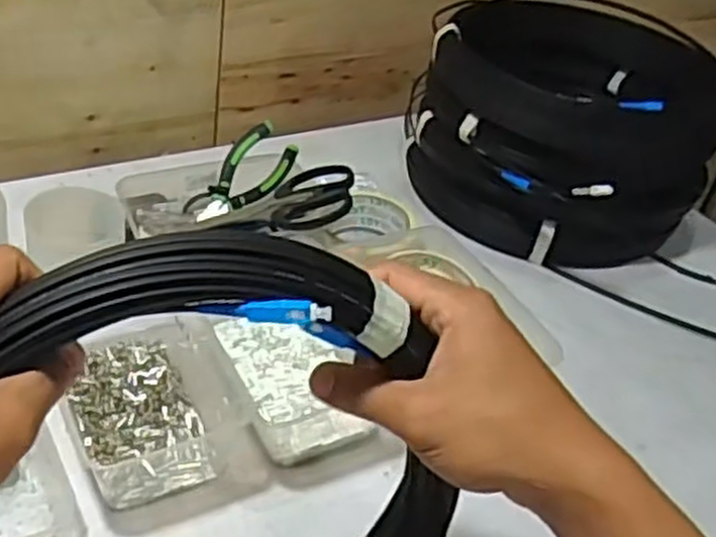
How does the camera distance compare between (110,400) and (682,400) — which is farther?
(682,400)

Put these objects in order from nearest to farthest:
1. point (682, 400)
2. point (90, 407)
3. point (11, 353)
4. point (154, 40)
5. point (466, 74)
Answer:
point (11, 353), point (90, 407), point (682, 400), point (466, 74), point (154, 40)

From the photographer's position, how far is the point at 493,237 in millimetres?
819

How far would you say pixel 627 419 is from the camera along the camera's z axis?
2.258ft

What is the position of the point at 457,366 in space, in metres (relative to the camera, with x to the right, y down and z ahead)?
(0.042, 0.043, 0.365)

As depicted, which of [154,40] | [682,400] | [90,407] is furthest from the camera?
[154,40]

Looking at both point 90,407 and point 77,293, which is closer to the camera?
point 77,293

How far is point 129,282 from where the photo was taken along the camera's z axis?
0.306 meters

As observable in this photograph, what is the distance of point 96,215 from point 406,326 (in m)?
0.395

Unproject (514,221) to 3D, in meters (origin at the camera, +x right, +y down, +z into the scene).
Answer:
(0.145, -0.045, 0.803)

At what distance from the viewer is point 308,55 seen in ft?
3.411

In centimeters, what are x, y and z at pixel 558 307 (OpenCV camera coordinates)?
(17.6, 3.4, 76.3)

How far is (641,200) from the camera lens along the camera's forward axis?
884 mm

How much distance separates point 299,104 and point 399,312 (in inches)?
29.85

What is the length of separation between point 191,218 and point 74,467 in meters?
0.275

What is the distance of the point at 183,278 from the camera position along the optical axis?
1.034ft

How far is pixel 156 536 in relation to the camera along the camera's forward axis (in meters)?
0.522

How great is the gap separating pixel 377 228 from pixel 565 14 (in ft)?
1.188

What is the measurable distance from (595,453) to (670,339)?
0.400 metres

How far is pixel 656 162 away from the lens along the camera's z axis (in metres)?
0.875

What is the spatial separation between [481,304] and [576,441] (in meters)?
0.070

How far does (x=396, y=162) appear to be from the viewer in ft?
2.954

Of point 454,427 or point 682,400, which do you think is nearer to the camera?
point 454,427
